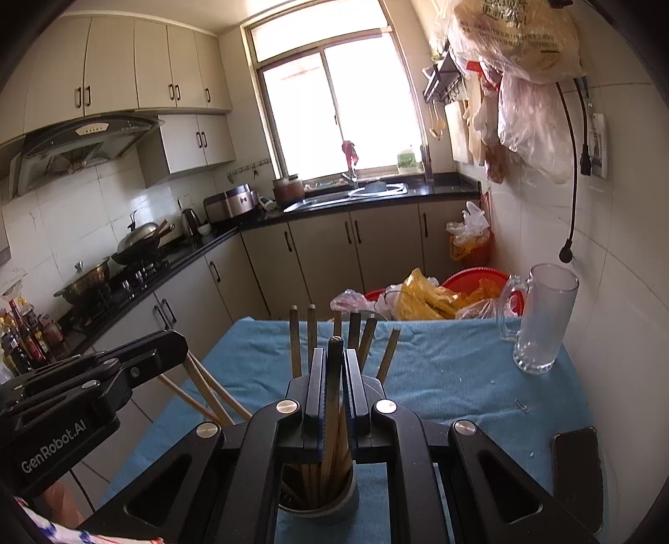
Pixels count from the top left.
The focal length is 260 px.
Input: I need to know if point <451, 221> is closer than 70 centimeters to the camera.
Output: no
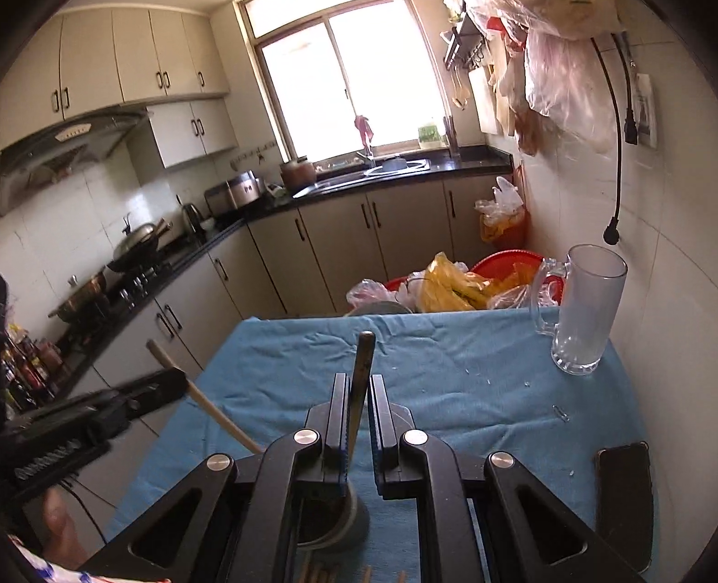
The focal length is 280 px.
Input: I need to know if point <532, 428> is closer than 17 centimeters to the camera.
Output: no
